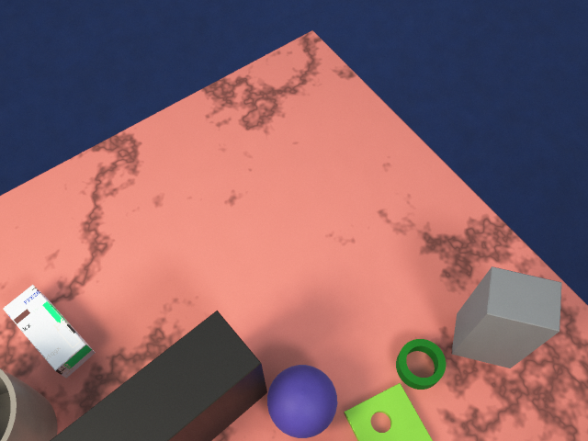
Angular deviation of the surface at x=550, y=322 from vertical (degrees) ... 89 deg
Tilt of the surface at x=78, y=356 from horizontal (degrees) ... 89 deg
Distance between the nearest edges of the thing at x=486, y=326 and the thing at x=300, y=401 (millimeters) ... 131mm
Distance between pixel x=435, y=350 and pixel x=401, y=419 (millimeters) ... 76mm
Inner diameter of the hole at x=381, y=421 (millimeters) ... 21mm
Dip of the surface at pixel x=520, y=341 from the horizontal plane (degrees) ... 90 deg
